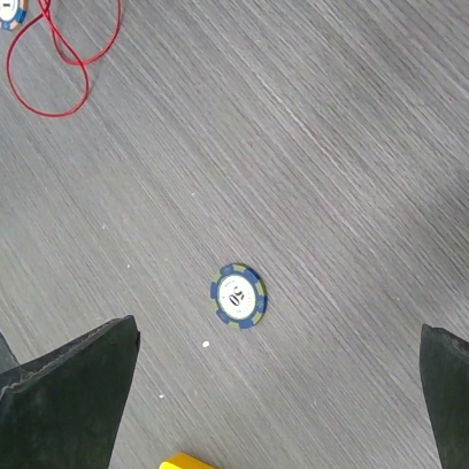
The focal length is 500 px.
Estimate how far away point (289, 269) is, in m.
0.285
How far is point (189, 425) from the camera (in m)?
0.346
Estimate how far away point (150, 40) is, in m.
0.307
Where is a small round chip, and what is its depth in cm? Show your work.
Position in the image: (237, 292)
Edge pixels: (238, 264), (238, 328)
Size in pixels = 328 - 264 = 64 px
Physical size: about 3.9 cm
Distance from the camera = focal length * physical size / size in pixels = 500 * 3.9 / 64 = 30.5 cm
